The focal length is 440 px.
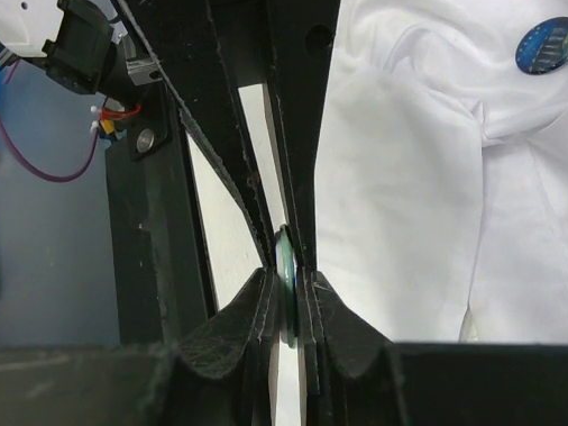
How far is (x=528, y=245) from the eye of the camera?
28.0cm

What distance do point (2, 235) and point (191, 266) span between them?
44.3 centimetres

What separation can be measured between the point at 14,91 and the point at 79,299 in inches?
18.94

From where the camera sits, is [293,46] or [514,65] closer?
[293,46]

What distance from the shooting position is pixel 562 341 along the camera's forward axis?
25.4 cm

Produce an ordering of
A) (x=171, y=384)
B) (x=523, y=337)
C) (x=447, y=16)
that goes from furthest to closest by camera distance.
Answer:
(x=447, y=16) > (x=523, y=337) > (x=171, y=384)

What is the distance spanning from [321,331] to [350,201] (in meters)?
0.28

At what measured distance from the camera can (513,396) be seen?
0.104ft

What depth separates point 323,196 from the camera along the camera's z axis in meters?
0.39

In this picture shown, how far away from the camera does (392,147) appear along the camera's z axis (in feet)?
1.14

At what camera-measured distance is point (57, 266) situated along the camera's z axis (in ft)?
1.99

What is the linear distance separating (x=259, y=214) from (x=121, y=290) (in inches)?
16.98

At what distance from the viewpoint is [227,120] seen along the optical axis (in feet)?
0.40

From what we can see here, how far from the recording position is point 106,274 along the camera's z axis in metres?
0.54

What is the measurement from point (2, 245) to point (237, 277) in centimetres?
49.7

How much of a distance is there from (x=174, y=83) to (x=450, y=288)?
0.826 feet

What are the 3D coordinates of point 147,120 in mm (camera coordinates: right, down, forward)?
(-169, -114, 549)

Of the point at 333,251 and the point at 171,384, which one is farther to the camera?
the point at 333,251

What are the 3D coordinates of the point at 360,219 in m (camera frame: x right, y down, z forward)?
(0.063, 0.005, 0.360)

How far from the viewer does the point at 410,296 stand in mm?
322

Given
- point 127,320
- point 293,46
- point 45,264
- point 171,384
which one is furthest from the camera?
point 45,264

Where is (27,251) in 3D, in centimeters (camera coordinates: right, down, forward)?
(-38.5, 5.7, 66.4)

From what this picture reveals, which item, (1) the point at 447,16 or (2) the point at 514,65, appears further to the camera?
(1) the point at 447,16
